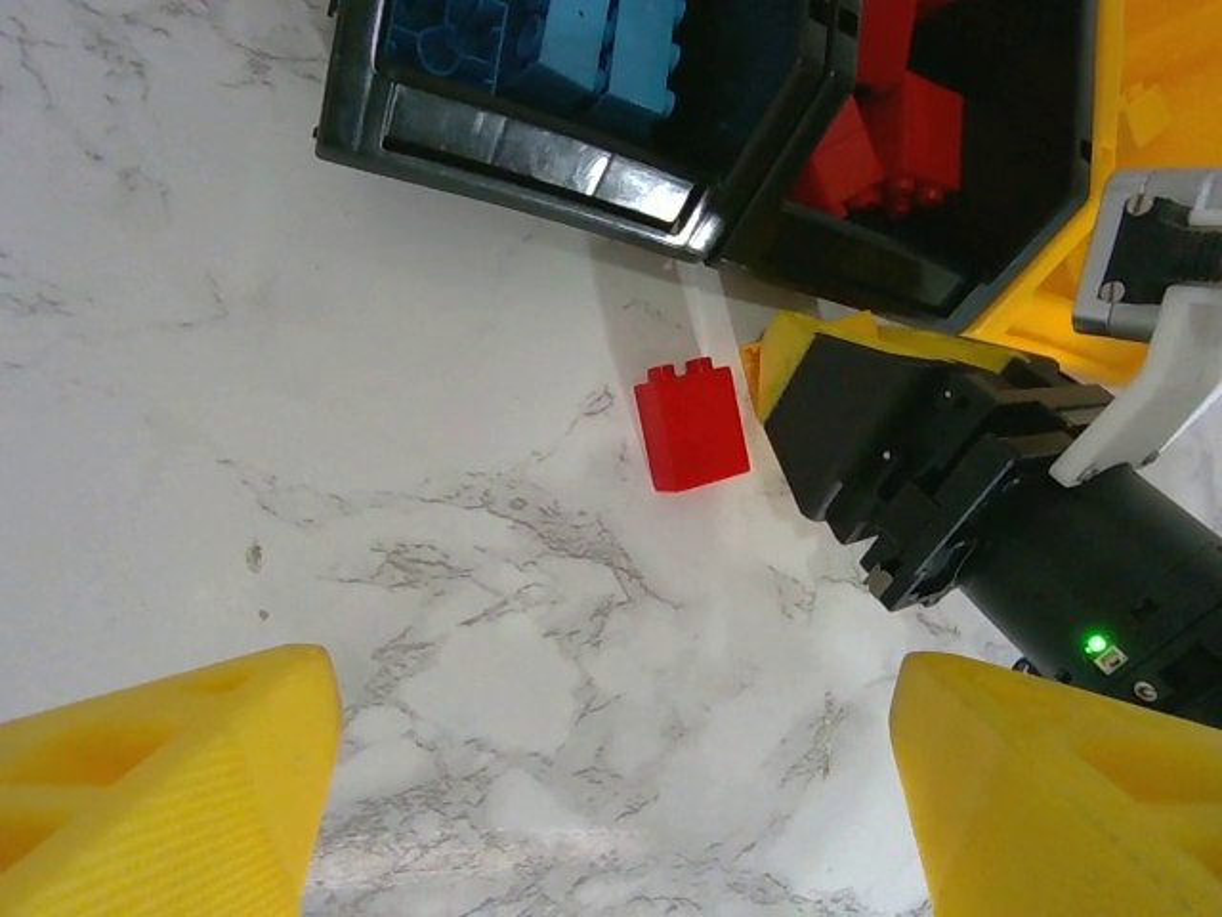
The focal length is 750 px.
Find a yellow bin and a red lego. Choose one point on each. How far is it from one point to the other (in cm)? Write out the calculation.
Yellow bin: pixel (1159, 46), depth: about 33.3 cm
Red lego: pixel (690, 411), depth: about 25.3 cm
Gap across the image: about 27.7 cm
Depth gap = 33.3 - 25.3 = 8.0 cm
Total distance = sqrt(gap across the image^2 + depth gap^2) = sqrt(27.7^2 + 8.0^2) = 28.8 cm
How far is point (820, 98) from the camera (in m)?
0.20
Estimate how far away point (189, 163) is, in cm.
20.1
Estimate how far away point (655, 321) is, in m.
0.27
